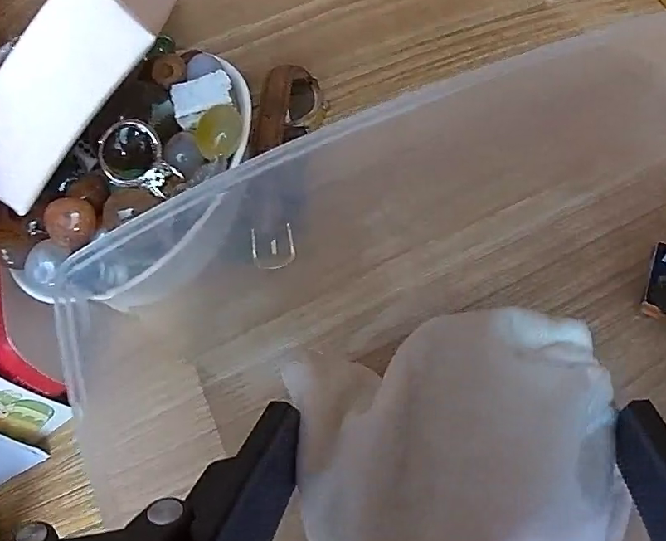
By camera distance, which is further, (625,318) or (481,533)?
(625,318)

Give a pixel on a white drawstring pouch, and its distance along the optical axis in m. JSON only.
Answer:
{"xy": [471, 529], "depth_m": 0.095}

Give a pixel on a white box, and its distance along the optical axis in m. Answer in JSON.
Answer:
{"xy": [48, 105], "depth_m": 0.126}

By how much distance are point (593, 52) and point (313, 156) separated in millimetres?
90

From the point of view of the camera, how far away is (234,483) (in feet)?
0.296

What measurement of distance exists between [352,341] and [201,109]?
9.6cm

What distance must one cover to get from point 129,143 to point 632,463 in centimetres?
16.5

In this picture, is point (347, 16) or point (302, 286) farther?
point (347, 16)

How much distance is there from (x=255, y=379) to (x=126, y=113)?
102mm

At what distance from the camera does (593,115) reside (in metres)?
0.160

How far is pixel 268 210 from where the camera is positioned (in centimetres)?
14.4

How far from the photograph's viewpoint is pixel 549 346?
11.4cm

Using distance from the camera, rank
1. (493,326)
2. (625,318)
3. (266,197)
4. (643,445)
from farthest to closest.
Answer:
(625,318), (266,197), (493,326), (643,445)

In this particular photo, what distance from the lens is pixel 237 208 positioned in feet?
0.454

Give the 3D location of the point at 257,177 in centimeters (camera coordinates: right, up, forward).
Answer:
(-2.0, 2.4, 13.1)

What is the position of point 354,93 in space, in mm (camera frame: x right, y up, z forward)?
(8, 86, 239)

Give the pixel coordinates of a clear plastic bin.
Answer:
(529, 130)

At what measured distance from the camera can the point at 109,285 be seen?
0.140 meters

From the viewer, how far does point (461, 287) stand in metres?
0.180

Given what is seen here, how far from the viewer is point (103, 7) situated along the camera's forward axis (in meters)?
0.114
